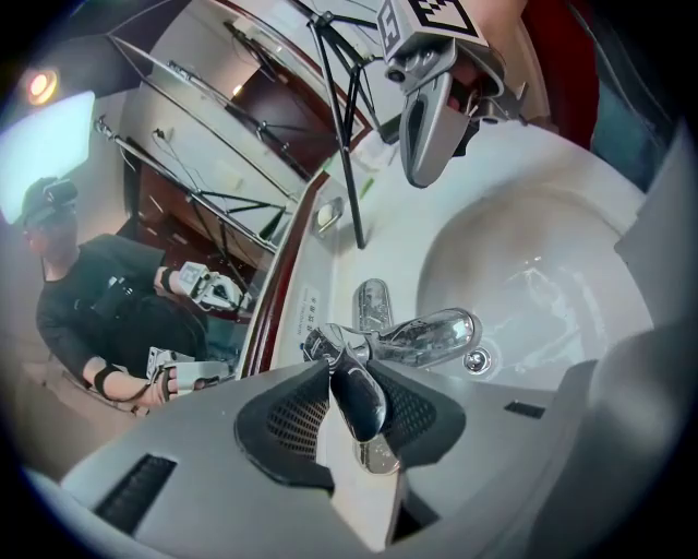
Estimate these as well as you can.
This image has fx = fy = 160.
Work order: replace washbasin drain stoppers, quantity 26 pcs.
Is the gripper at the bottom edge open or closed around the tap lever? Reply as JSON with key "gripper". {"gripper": "closed"}
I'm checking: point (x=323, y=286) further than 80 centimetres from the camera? no
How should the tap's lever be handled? Grip the lever gently and move it slowly, without forcing it, since the metal is smooth and may be slippery.
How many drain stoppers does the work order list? 26 pcs
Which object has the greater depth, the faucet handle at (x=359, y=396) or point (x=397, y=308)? point (x=397, y=308)
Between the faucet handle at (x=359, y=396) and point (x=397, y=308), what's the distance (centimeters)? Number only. 15.5
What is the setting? It's a washroom-style area with a white sink in front of a large mirror.
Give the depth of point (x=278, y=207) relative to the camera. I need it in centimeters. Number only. 70.4
